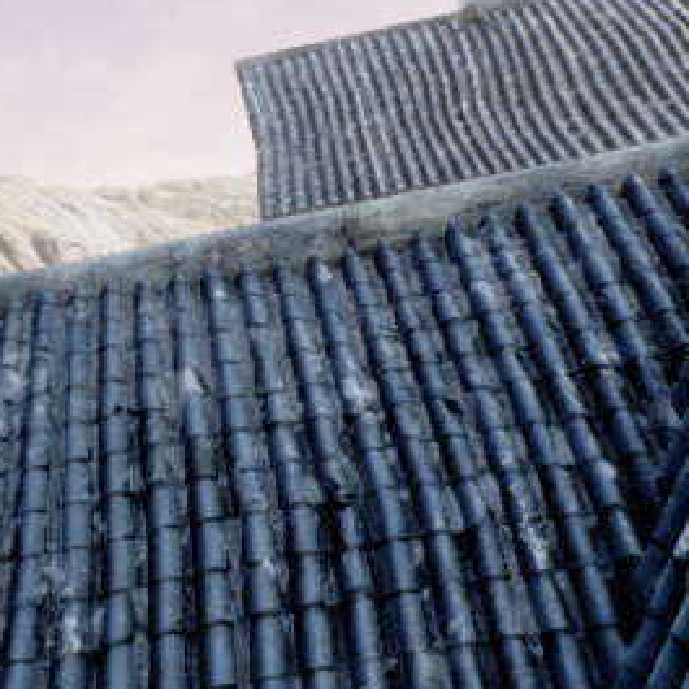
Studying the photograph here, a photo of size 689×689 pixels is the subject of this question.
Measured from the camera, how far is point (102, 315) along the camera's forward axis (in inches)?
170

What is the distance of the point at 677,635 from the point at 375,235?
2.20 meters

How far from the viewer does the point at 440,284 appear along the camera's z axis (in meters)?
4.24

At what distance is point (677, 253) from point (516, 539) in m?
1.60

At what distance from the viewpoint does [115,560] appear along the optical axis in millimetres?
3622

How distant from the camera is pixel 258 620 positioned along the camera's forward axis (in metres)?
3.47

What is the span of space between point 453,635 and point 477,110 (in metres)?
10.7

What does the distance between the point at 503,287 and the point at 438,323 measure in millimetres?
379

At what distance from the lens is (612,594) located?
3.52 meters

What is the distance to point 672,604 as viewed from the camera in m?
3.28

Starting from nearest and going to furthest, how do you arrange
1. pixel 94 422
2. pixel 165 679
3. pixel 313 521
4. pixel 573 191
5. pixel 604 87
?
pixel 165 679
pixel 313 521
pixel 94 422
pixel 573 191
pixel 604 87

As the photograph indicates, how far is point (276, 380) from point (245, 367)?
0.19 meters

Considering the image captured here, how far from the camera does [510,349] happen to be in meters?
4.00

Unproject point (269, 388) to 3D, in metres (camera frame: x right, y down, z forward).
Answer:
(-0.37, 0.18, 3.99)

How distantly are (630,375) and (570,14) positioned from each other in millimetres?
11740

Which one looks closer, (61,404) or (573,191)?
(61,404)

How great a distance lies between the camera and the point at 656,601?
3312 millimetres

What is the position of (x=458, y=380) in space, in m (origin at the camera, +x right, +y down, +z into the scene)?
(0.49, 0.13, 3.98)

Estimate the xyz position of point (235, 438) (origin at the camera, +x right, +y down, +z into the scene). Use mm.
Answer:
(-512, 397, 3859)

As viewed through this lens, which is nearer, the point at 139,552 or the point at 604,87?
the point at 139,552

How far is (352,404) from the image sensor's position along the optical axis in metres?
3.92

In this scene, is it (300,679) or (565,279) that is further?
(565,279)

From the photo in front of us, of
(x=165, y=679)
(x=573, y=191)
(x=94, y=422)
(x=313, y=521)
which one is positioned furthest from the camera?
(x=573, y=191)
